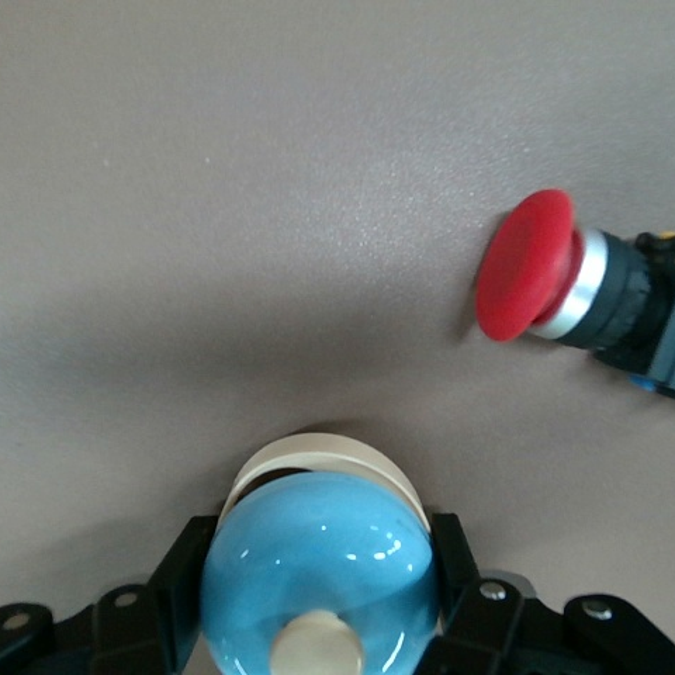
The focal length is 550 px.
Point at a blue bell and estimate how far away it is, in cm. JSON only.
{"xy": [321, 577], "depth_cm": 11.6}
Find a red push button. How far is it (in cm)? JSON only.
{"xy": [637, 301], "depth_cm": 12.2}
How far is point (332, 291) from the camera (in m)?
0.149
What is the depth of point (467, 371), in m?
0.154
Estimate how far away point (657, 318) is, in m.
0.126
